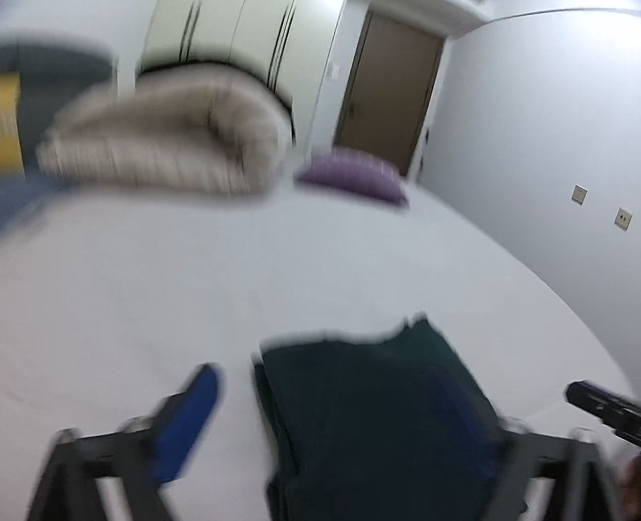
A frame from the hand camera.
Operator: Less than 500 millimeters between the lens and the point at (268, 420)?
Robot: Yep
Operator: Is the point at (269, 132) nearer than 570 millimeters to the camera or not?
Robot: Nope
Operator: Point to the white bed, then give the depth in mm.
Robot: (183, 289), 394 millimeters
